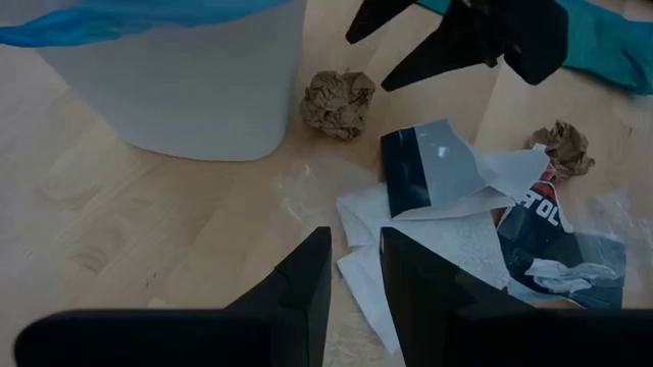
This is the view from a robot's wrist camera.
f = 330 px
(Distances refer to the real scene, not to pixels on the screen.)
The Euclidean distance from the point at <35, 252> to the point at <161, 220> measures 0.084 m.
The distance separating the point at <200, 72> and the point at <174, 273> is roughly 0.145 m.
Looking through the camera, the point at <108, 300> is about 0.222 m away.
The depth of the point at <307, 21> is 0.354 m.
